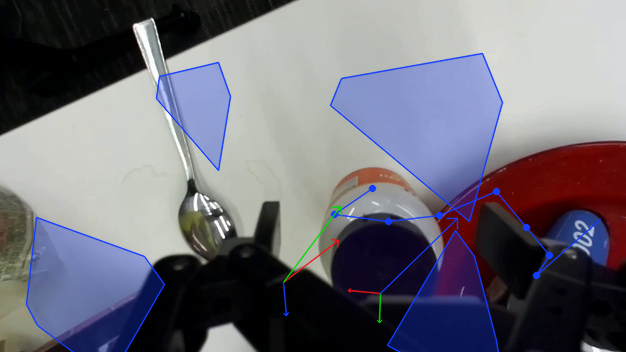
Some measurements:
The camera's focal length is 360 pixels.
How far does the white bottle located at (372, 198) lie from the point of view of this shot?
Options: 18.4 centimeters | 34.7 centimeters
18.4 centimeters

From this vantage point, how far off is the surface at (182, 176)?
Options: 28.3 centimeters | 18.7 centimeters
28.3 centimeters

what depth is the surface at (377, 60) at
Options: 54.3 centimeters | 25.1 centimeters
25.1 centimeters

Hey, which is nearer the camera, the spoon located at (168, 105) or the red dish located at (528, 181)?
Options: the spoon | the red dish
the red dish

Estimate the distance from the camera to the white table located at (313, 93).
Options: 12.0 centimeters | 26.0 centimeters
26.0 centimeters

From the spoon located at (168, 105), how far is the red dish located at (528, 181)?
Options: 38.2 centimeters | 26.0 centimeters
26.0 centimeters

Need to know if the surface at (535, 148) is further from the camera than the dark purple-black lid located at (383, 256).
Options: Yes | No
Yes

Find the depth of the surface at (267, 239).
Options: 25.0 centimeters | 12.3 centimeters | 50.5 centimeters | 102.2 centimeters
12.3 centimeters

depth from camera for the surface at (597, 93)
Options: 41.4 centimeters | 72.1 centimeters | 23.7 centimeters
23.7 centimeters

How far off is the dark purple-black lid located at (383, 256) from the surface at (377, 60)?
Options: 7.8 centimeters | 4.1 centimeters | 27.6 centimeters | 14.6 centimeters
14.6 centimeters

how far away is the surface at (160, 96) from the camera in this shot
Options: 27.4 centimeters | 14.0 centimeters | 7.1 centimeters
27.4 centimeters

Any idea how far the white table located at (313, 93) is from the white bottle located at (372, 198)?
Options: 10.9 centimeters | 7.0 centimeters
10.9 centimeters

